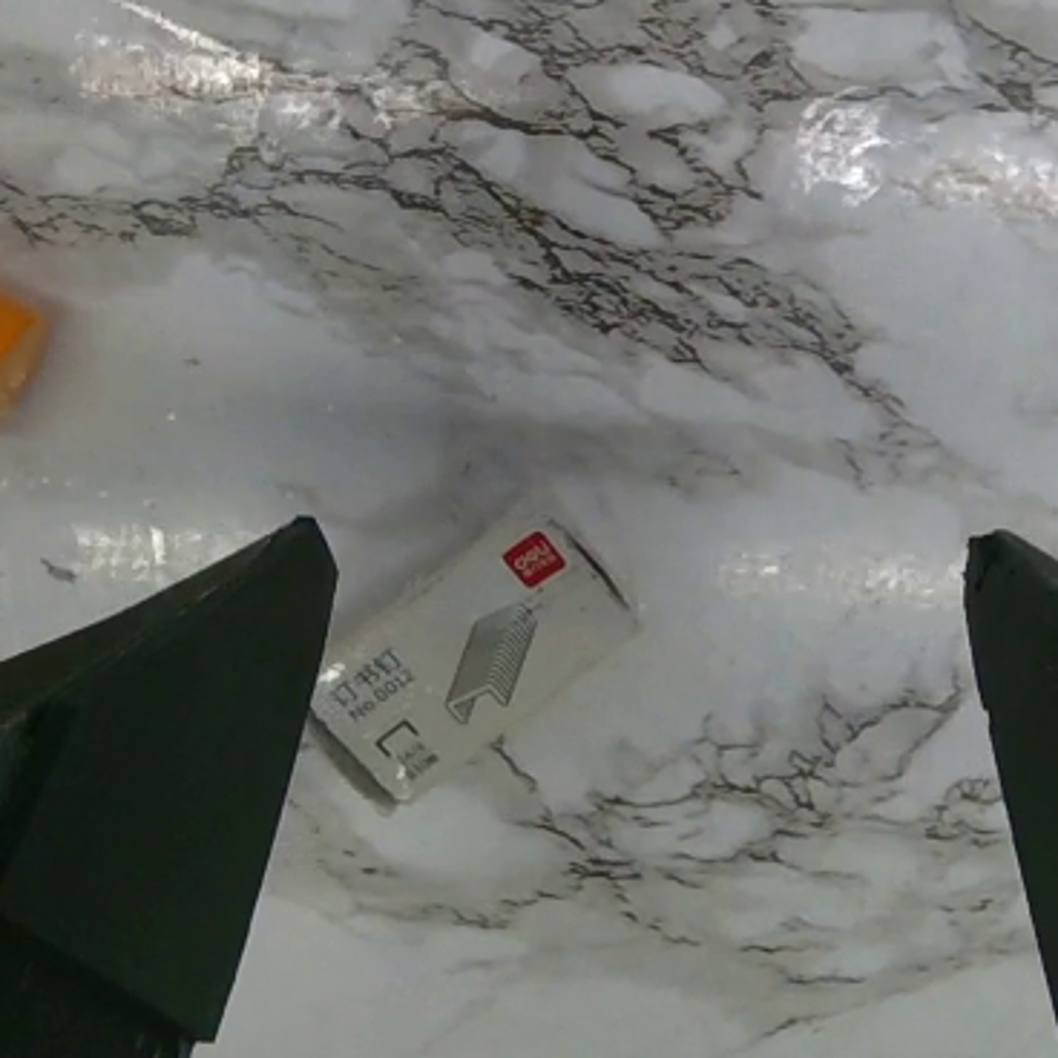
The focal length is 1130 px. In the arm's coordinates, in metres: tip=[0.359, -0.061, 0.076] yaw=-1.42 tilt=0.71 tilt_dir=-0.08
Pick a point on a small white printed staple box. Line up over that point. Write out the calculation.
Small white printed staple box: at (475, 648)
Spot straight below the gripper: (592, 449)
Offset right in the image ≈ -0.023 m
Offset up in the image ≈ -0.031 m
Image right, in the arm's axes = (cos(yaw), sin(yaw)) = (cos(-1.42), sin(-1.42)) = (0.150, -0.989)
Image up, in the arm's axes = (-sin(yaw), cos(yaw)) = (0.989, 0.150)
Move = offset right * image right + offset up * image up = -0.023 * (0.150, -0.989) + (-0.031) * (0.989, 0.150) = (-0.034, 0.018) m
New position = tip + move = (0.359, -0.061) + (-0.034, 0.018) = (0.325, -0.043) m
Length of the move = sqrt((-0.034)^2 + 0.018^2) = 0.038 m
Already lined up (within 0.02 m)? 0.038 >= 0.02, so no
